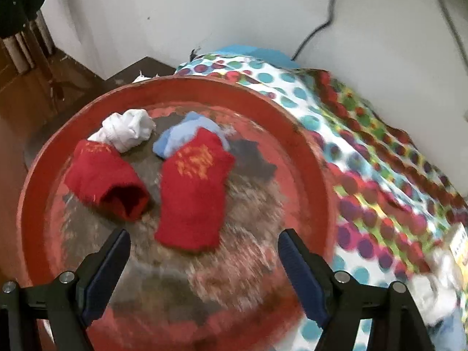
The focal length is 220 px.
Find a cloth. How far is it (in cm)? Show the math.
Location: (195, 174)
Edge pixels: (183, 249), (204, 128)
Size in the image = sqrt((204 - 183)**2 + (249 - 128)**2) = 123 px
Real size ~ 9.8 cm
Distance = focal length * real size / size in the image = 220 * 9.8 / 123 = 17.5 cm
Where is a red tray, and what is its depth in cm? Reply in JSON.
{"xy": [181, 314], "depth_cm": 16.5}
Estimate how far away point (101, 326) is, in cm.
15.4
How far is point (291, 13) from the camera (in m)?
0.271
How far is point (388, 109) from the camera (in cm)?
25.1
